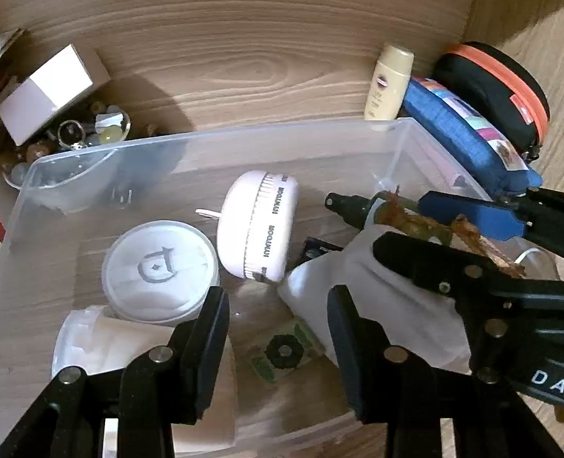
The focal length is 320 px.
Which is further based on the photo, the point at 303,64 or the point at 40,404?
the point at 303,64

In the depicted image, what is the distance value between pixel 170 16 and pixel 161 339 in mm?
235

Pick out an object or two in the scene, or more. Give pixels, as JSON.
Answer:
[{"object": "clear bin", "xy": [228, 135]}]

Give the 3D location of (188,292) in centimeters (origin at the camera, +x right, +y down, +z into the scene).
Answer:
(-4.5, 3.1, 14.8)

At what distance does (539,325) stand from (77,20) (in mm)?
317

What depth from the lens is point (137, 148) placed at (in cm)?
15.6

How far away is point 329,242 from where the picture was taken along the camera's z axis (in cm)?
21.9

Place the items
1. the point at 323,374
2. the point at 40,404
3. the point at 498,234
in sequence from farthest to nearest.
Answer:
the point at 323,374 > the point at 498,234 > the point at 40,404

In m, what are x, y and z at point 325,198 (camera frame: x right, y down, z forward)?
(0.033, -0.023, 0.235)

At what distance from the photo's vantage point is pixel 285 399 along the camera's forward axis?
146 mm

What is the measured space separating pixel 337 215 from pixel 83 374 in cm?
20.2

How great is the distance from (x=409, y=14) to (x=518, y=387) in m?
0.36

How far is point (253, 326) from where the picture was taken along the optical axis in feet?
0.56

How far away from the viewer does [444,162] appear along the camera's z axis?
18.1cm

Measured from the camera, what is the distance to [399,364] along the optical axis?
72mm

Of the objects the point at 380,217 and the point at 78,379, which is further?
the point at 380,217

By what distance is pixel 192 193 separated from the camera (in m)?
0.20

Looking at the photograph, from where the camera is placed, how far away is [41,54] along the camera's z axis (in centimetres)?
16.7
